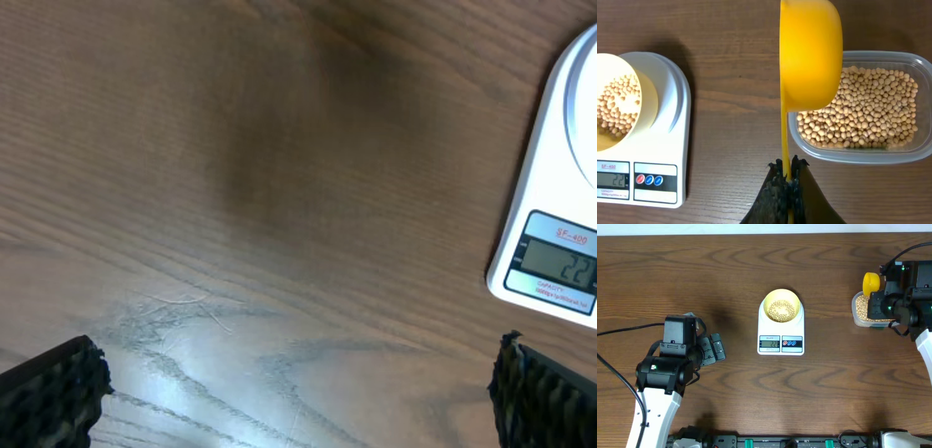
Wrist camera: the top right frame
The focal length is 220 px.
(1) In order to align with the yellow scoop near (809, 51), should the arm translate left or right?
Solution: Right
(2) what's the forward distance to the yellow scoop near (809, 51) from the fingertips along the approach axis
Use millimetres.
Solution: Approximately 31 millimetres
